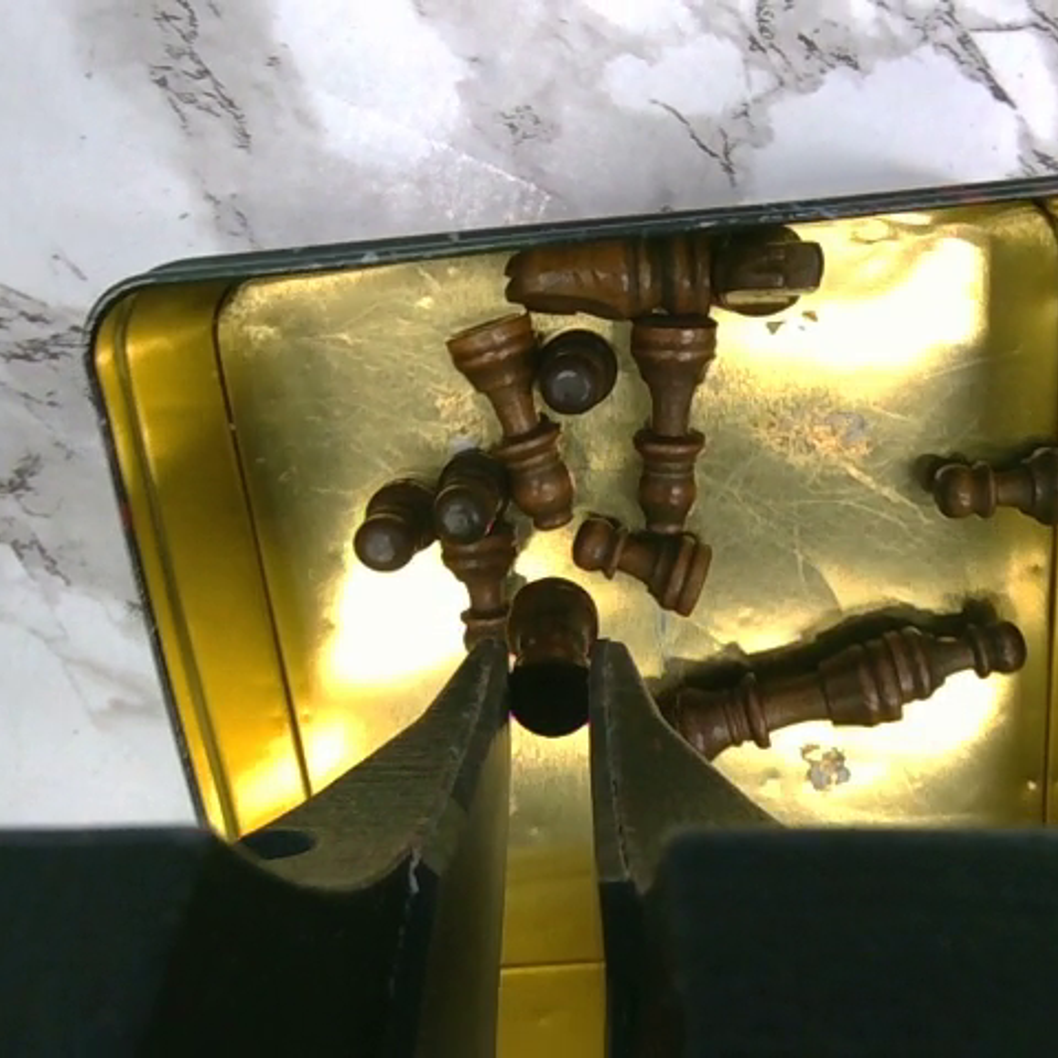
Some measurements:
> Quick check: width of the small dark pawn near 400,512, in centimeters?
1.4
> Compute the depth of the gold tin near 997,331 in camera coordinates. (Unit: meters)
0.189
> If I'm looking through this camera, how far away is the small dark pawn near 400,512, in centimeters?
18.2
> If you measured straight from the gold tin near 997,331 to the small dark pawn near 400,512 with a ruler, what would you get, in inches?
4.8
